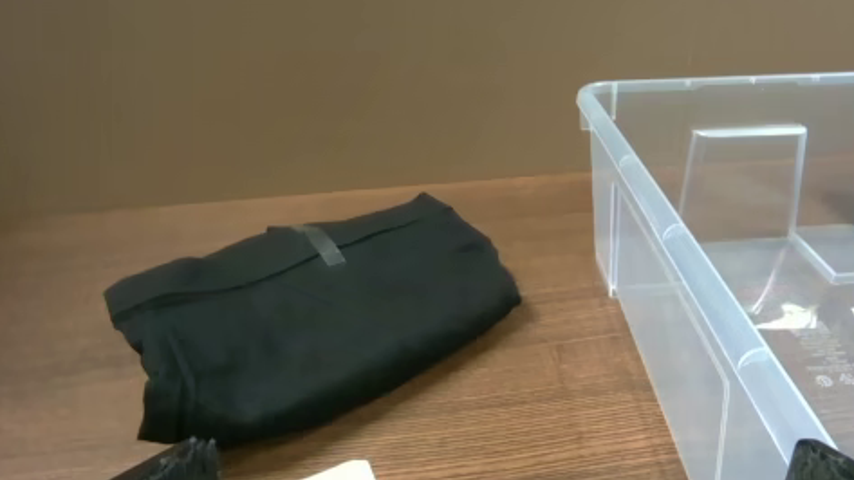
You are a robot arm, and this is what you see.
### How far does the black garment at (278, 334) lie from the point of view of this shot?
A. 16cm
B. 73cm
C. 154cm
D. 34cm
D

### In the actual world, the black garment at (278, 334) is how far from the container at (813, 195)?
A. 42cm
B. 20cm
A

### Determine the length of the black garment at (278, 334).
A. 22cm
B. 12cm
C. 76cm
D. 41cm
A

